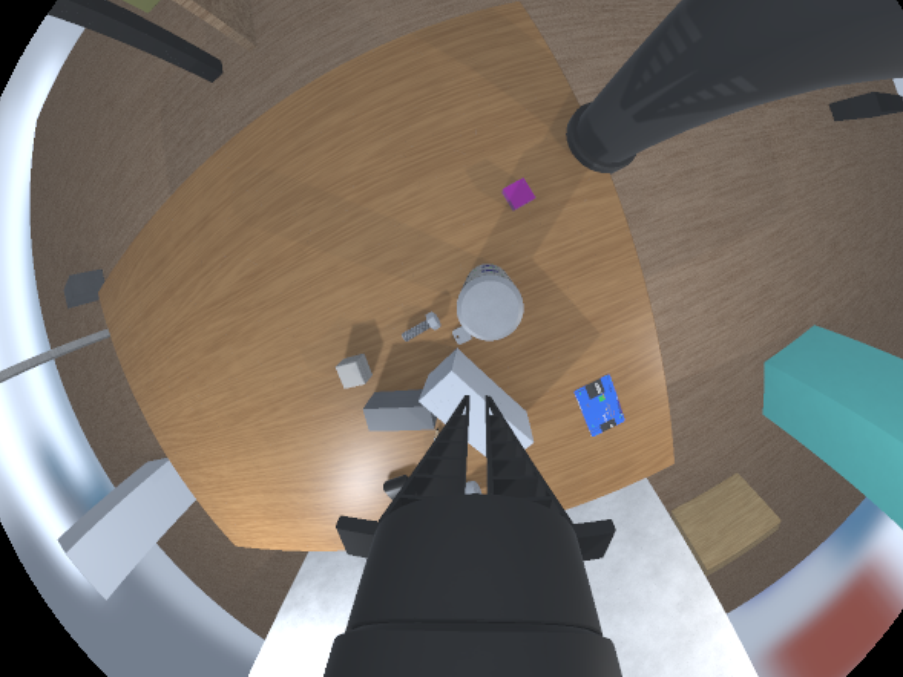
wrist-cam fingertip alignment to the card: right 6.6 inches, down 5.3 inches
wrist-cam fingertip alignment to the can: right 0.4 inches, up 1.5 inches
left or right from the jaws to the block located at (397,412): left
the block located at (518,193) horizontal side vs hand: right
the key L-R distance from jaws: left 0.8 inches
